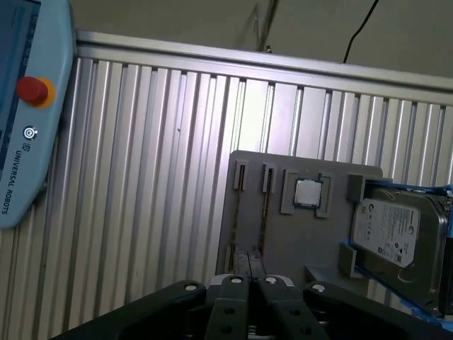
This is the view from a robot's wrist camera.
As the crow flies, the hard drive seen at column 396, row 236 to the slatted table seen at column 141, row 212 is 0.302 metres.
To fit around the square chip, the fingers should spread 0.032 metres.
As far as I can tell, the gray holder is 0.373 metres from the camera.
